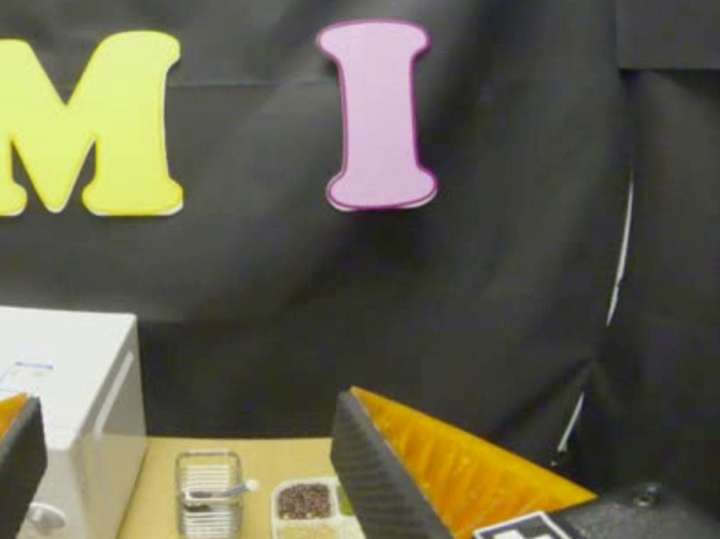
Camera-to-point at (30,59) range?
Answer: Approximately 68.2 centimetres.
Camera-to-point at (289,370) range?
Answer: Approximately 90.8 centimetres.
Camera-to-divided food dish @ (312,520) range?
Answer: Approximately 62.5 centimetres.
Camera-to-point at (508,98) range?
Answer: Approximately 83.3 centimetres.
